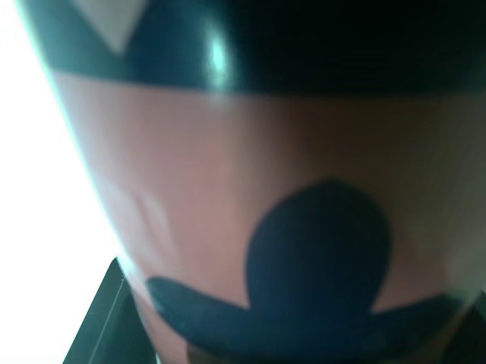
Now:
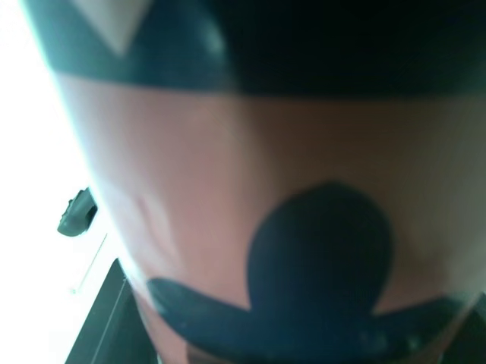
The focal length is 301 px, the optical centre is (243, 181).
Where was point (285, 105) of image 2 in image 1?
moved
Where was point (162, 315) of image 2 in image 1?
moved
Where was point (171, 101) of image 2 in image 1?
moved
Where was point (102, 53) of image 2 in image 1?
moved
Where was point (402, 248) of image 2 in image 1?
on the gripper
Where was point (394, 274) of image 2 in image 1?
on the gripper
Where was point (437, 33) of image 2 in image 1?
on the gripper
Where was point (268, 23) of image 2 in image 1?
on the gripper
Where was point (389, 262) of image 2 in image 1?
on the gripper
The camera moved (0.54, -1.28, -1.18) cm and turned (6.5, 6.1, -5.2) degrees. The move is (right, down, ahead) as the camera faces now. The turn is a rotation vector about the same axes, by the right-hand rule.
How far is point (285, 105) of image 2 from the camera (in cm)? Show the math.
In image 1: it moved, so can't triangulate
Depth ≈ 5.1 cm
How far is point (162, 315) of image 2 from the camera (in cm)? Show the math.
In image 1: it moved, so can't triangulate
Depth ≈ 7.4 cm
